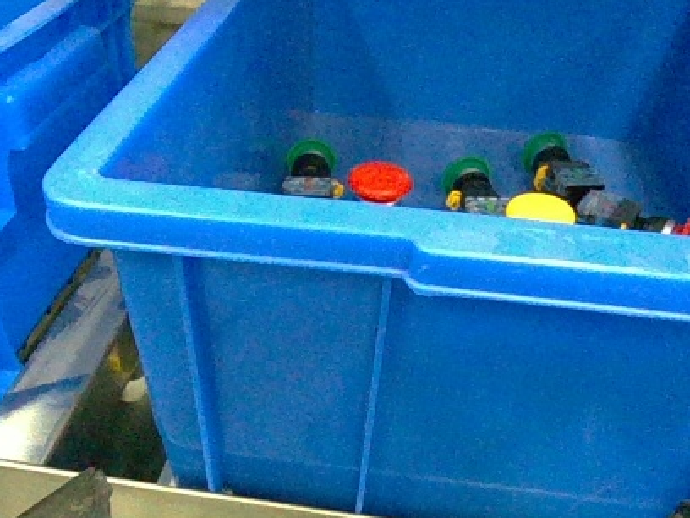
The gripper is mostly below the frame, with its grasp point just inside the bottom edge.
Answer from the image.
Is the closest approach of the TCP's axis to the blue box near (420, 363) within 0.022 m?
No
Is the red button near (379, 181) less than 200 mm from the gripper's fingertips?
No
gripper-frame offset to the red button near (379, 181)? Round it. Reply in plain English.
In the gripper frame, the offset from the fingertips to the red button near (379, 181) is 3 cm to the right, 6 cm down and 40 cm forward.
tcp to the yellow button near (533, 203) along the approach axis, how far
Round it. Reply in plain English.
For the fingertips to be even with the yellow button near (533, 203), the arm must advance 36 cm.
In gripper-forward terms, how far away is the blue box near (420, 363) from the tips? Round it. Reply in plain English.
In the gripper's forward direction, the gap from the tips to the blue box near (420, 363) measures 12 cm.
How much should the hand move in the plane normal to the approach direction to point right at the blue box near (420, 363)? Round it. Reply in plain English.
To center the blue box near (420, 363) on the tool axis, the gripper moves 2 cm to the right and 5 cm down.
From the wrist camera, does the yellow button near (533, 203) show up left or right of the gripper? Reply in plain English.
Compared with the jaws, the yellow button near (533, 203) is off to the right.
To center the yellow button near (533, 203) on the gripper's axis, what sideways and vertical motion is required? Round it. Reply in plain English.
The alignment correction needed for the yellow button near (533, 203) in the tool frame is 13 cm to the right and 6 cm down.
